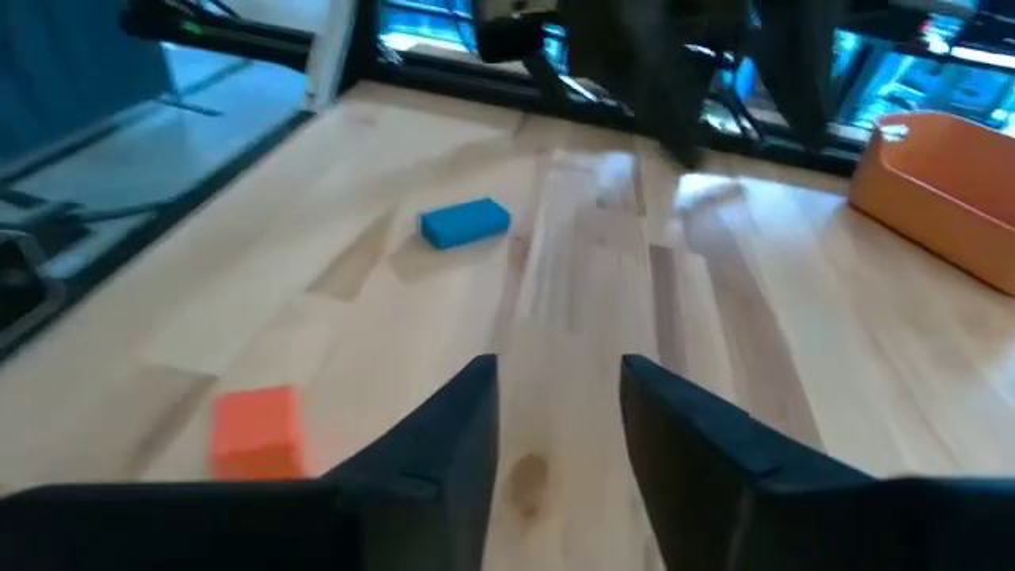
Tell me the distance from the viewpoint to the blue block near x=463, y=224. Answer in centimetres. 36.0
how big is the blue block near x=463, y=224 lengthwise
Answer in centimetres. 6.5
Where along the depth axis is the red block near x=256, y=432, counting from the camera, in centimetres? 20.1
